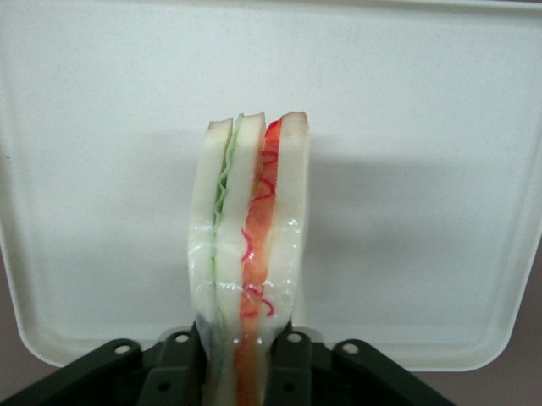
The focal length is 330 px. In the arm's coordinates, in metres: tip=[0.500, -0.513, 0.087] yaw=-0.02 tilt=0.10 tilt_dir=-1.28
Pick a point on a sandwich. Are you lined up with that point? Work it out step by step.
Sandwich: at (250, 262)
Going straight down, the gripper lands at: (248, 312)
Error right in the picture: about 0.003 m
Error up in the picture: about 0.043 m
Picture right, in the arm's axes = (cos(yaw), sin(yaw)) = (cos(-0.02), sin(-0.02)) = (1.000, -0.020)
Picture up, in the arm's axes = (-sin(yaw), cos(yaw)) = (0.020, 1.000)
Move = error right * picture right + error up * picture up = 0.003 * (1.000, -0.020) + 0.043 * (0.020, 1.000) = (0.004, 0.043) m
New position = tip + move = (0.500, -0.513) + (0.004, 0.043) = (0.504, -0.470) m
Distance to move = sqrt(0.004^2 + 0.043^2) = 0.043 m
Lined up (within 0.02 m)? 0.043 >= 0.02, so no
